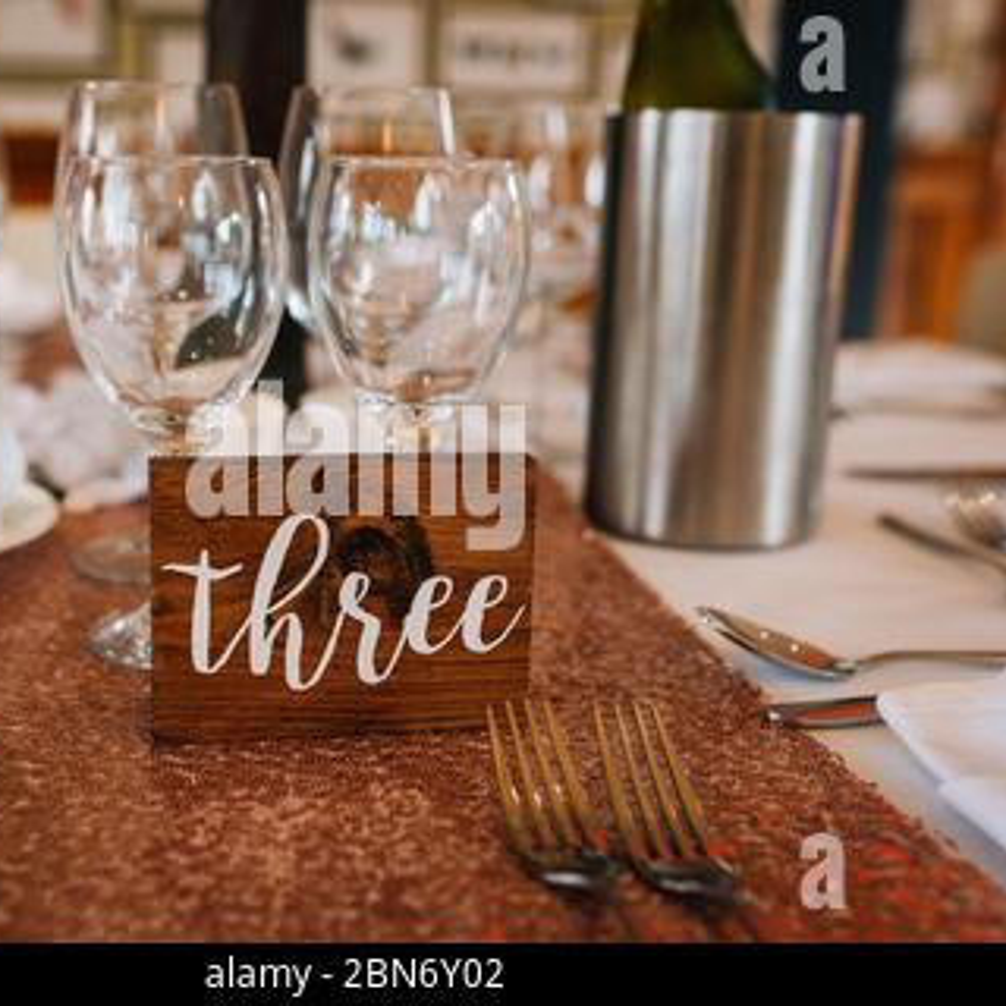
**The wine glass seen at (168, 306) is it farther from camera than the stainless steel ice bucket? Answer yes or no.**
No

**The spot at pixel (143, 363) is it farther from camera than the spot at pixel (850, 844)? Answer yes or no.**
Yes

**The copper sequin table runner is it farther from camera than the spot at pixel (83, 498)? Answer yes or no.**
No

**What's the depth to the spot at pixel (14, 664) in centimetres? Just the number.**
74.0

